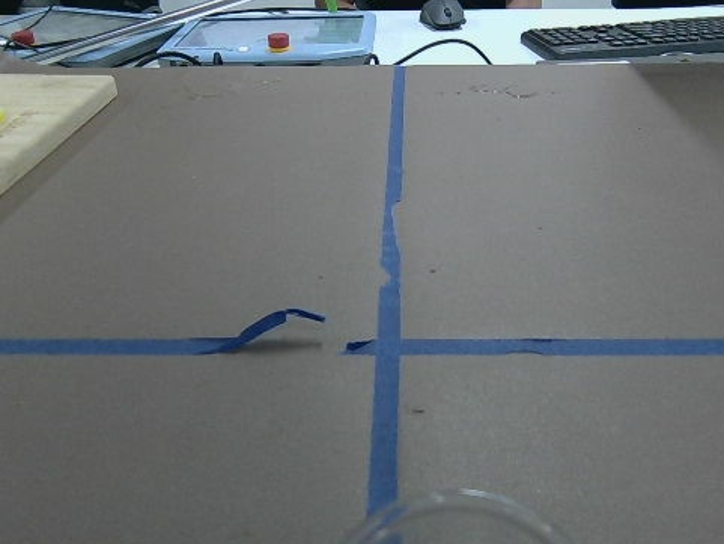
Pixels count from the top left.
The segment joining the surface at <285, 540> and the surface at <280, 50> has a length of eight hundred eight millimetres.
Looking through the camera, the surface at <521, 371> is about two hundred eighty millimetres away.
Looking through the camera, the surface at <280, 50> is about nine hundred twenty-seven millimetres away.
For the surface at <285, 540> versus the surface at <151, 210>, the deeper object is the surface at <151, 210>.
